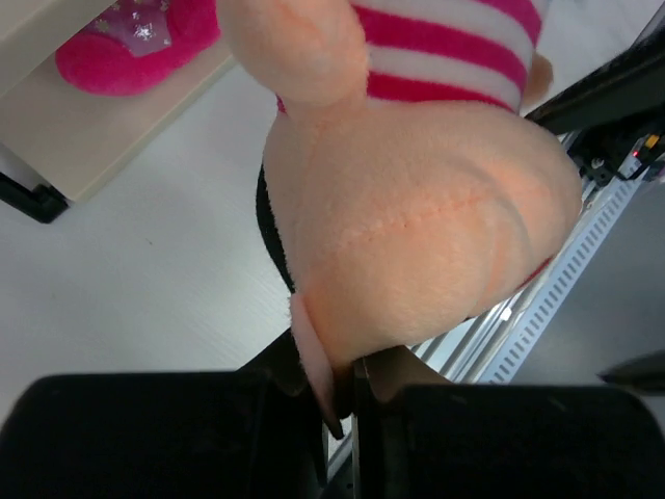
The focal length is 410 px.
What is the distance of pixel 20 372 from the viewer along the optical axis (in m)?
0.327

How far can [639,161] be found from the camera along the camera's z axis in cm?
52.1

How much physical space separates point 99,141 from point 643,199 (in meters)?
0.644

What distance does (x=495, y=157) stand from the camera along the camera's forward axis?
90mm

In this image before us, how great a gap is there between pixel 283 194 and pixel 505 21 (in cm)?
6.6

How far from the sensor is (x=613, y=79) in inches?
3.93

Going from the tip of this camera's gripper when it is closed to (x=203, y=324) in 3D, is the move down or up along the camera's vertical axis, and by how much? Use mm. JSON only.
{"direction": "down", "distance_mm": 49}

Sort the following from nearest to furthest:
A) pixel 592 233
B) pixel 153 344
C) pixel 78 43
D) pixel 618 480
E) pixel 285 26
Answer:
1. pixel 618 480
2. pixel 285 26
3. pixel 78 43
4. pixel 153 344
5. pixel 592 233

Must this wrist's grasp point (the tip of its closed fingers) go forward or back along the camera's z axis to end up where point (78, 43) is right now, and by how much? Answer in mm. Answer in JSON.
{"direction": "forward", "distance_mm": 93}

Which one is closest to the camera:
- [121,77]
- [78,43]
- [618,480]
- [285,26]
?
[618,480]

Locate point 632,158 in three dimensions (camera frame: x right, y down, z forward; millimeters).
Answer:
(379, -118, 517)

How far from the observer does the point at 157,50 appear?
27.6cm

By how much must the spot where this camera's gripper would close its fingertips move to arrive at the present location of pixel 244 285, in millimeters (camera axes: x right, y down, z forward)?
(-88, 14, 233)

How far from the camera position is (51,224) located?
0.329m

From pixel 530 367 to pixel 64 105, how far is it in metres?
0.544

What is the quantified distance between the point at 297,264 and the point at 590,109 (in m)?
0.090

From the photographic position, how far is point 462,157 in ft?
0.287

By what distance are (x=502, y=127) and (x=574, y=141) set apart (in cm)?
49.4

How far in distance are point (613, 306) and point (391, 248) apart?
0.581 m

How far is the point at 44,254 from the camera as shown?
12.94 inches

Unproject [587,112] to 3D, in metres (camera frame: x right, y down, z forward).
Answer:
(0.070, -0.038, 0.112)

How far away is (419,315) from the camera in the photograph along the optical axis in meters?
0.083

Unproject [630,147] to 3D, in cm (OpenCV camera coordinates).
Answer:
(36.7, -12.9, 50.3)

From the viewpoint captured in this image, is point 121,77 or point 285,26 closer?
point 285,26

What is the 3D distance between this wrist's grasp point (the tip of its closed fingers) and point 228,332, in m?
0.258

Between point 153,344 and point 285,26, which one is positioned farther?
point 153,344

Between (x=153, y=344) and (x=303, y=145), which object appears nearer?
(x=303, y=145)
